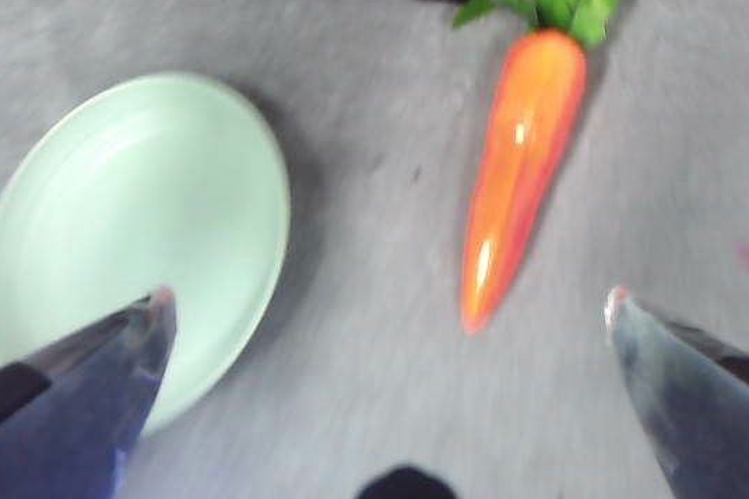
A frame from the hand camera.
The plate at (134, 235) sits 379 millimeters from the camera.
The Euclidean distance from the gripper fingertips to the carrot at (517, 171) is 170 millimeters.
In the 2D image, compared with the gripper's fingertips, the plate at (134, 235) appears higher.
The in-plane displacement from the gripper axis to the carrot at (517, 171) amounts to 56 millimeters right and 27 millimeters down.
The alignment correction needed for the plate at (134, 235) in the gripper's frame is 156 millimeters left and 93 millimeters down.
